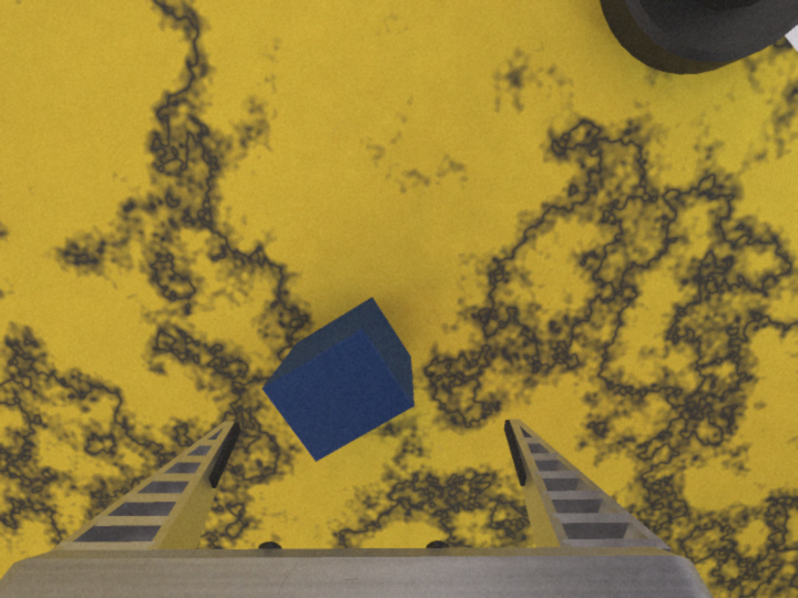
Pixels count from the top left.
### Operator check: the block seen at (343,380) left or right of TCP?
left

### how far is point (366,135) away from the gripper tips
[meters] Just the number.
0.133

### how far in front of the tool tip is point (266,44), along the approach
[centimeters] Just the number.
12.0

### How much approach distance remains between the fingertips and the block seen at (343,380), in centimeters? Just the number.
2.6

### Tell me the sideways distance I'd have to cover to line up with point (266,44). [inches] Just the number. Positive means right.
-2.0

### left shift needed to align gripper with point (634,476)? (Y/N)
N

